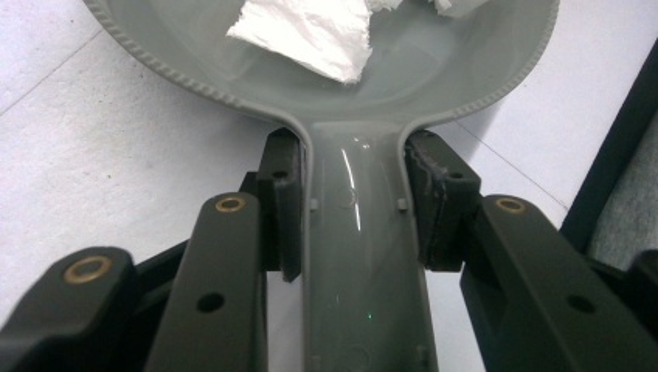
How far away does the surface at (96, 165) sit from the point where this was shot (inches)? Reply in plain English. Approximately 4.6 inches.
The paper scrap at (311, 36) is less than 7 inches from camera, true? yes
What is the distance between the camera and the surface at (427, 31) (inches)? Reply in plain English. Depth: 5.6 inches.
